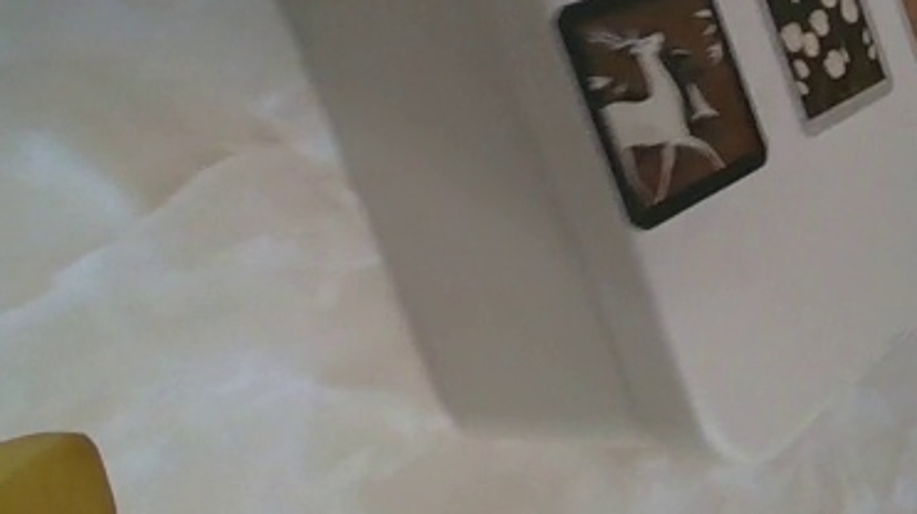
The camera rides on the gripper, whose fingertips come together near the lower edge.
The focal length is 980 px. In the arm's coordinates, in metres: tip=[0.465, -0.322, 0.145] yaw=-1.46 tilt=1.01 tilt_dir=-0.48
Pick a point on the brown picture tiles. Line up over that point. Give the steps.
Brown picture tiles: at (656, 95)
Spot straight below the gripper: (150, 471)
Error right in the image ≈ 0.045 m
Error up in the image ≈ 0.062 m
Image right, in the arm's axes = (cos(yaw), sin(yaw)) = (cos(-1.46), sin(-1.46)) = (0.111, -0.994)
Image up, in the arm's axes = (-sin(yaw), cos(yaw)) = (0.994, 0.111)
Move = error right × image right + error up × image up = 0.045 × (0.111, -0.994) + 0.062 × (0.994, 0.111) = (0.067, -0.038) m
Target = tip + move = (0.465, -0.322) + (0.067, -0.038) = (0.532, -0.360) m
Distance to move = √(0.067² + (-0.038)²) = 0.077 m
Lined up to begin with (within 0.02 m)? 0.077 ≥ 0.02, so no
